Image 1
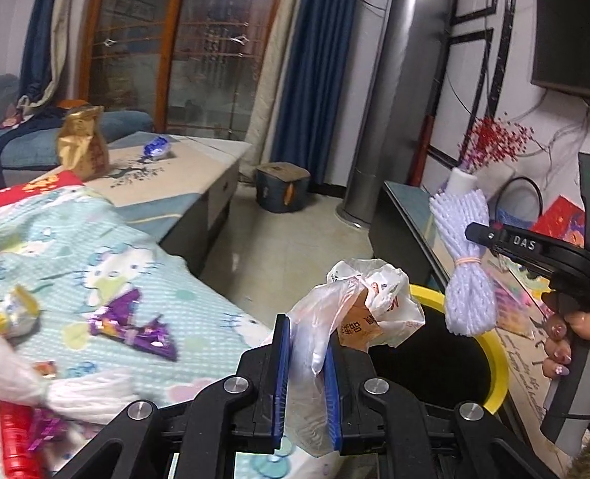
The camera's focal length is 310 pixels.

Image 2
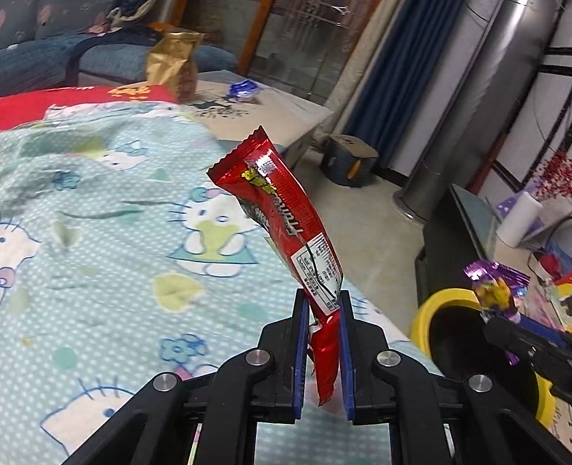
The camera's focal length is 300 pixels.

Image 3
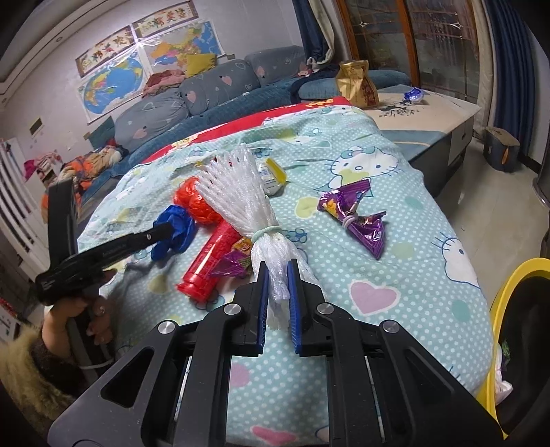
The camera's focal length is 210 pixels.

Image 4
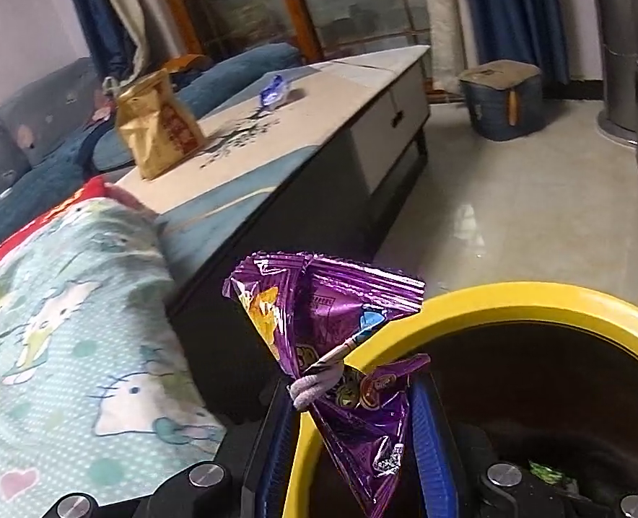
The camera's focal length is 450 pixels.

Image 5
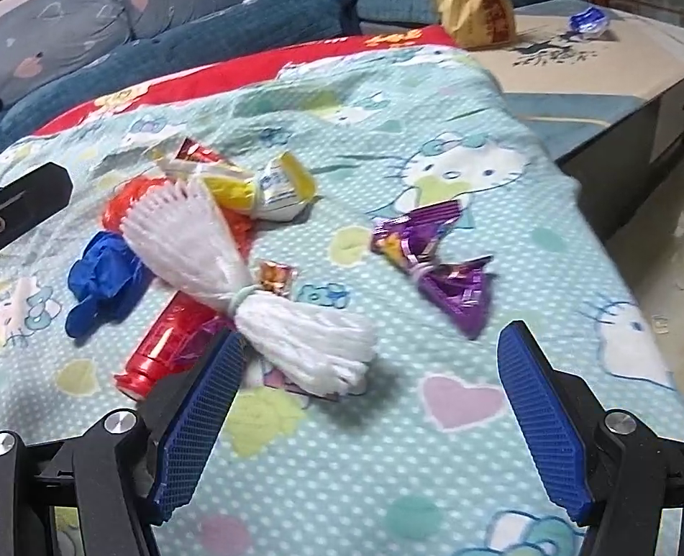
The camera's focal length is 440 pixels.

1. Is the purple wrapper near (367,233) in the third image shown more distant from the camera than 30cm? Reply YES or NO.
NO
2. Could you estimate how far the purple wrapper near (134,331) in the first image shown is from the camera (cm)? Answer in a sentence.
From where the picture was taken, the purple wrapper near (134,331) in the first image shown is about 21.8cm away.
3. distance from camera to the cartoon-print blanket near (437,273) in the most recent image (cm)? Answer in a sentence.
The distance from the camera to the cartoon-print blanket near (437,273) in the most recent image is 22.2cm.
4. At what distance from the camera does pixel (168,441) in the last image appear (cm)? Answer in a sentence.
The distance from the camera to pixel (168,441) in the last image is 7.4cm.
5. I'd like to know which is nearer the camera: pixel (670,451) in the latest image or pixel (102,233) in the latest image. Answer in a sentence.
Comparing pixel (670,451) in the latest image and pixel (102,233) in the latest image, the smaller distance from the camera belongs to pixel (670,451) in the latest image.
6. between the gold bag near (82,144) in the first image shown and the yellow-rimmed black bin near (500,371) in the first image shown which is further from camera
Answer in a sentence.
When the gold bag near (82,144) in the first image shown and the yellow-rimmed black bin near (500,371) in the first image shown are compared by camera distance, the farther is the gold bag.
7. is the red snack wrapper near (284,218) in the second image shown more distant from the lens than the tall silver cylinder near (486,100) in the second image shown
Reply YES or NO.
NO
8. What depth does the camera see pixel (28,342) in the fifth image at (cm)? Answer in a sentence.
The distance from the camera to pixel (28,342) in the fifth image is 25.9cm.
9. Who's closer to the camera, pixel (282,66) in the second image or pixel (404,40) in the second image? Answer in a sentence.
Comparing how far pixel (282,66) in the second image and pixel (404,40) in the second image are from the camera, the nearer is pixel (404,40) in the second image.
